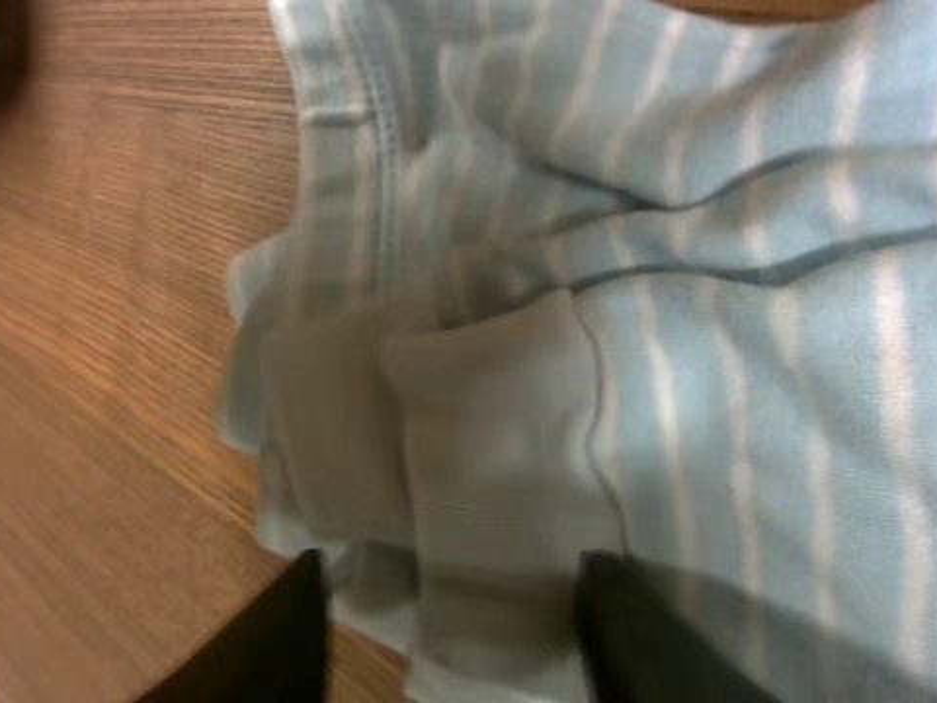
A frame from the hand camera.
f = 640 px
From the wrist camera view, is the striped cloth at (791, 202) on the gripper's left side? Return JSON.

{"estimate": false}

